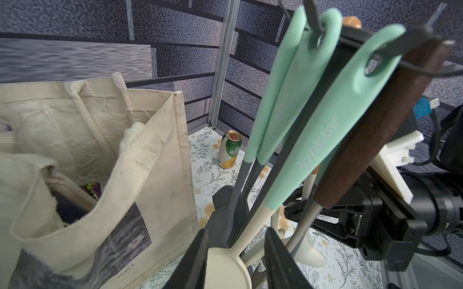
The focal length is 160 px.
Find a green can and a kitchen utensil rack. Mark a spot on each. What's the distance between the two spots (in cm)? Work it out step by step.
Green can: pixel (229, 149), depth ≈ 51.1 cm
Kitchen utensil rack: pixel (350, 38), depth ≈ 8.3 cm
Offset in the image plane ≈ 10.0 cm
Depth offset = 51.1 − 8.3 = 42.8 cm
Straight-line distance = √(offset in the image plane² + depth offset²) = √(10.0² + 42.8²) = 44.0 cm
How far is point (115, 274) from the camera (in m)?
0.23
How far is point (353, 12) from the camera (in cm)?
41.1
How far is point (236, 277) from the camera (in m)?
0.20
